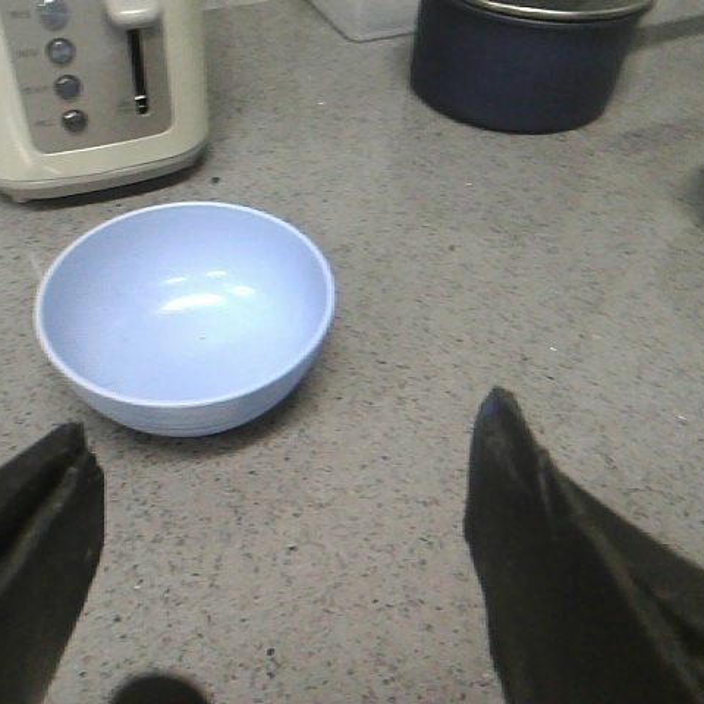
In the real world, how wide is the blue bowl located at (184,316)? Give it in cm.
12.8 cm.
